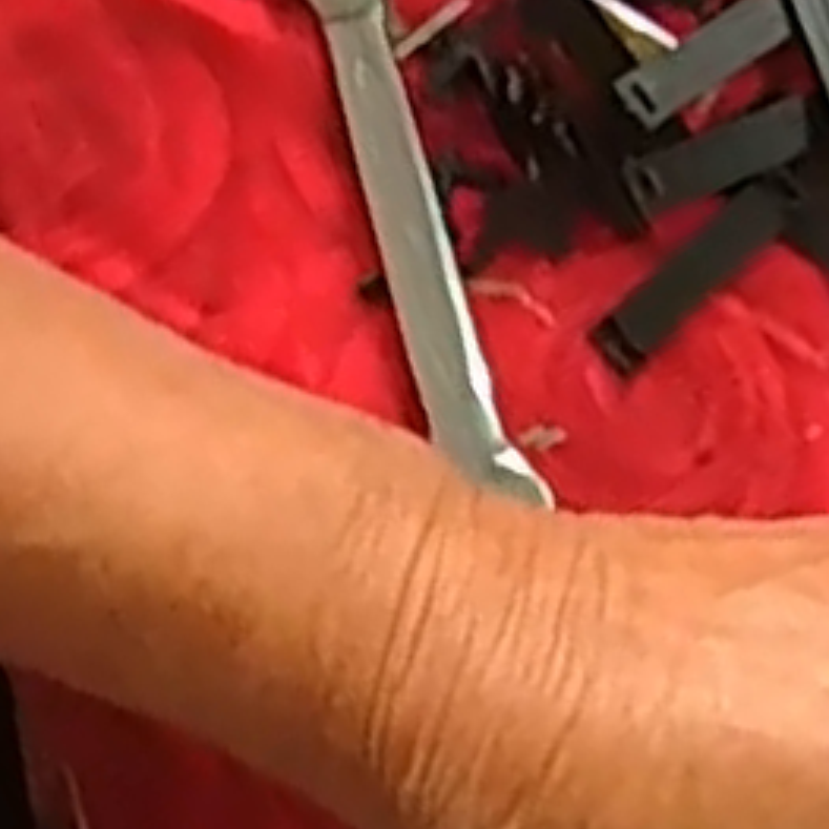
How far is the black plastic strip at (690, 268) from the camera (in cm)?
34.6
